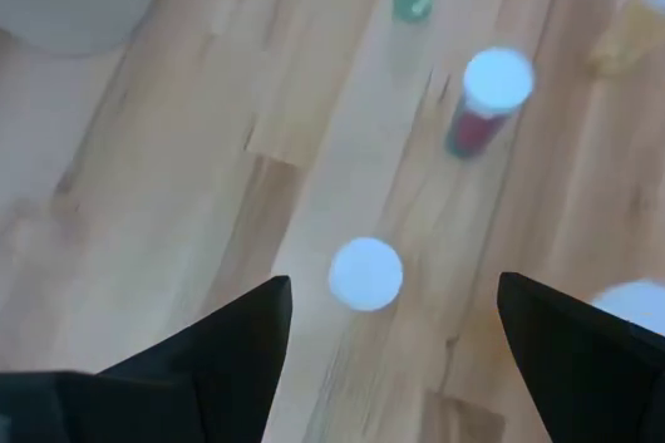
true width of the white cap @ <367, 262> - 0.026m
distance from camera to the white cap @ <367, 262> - 0.145m
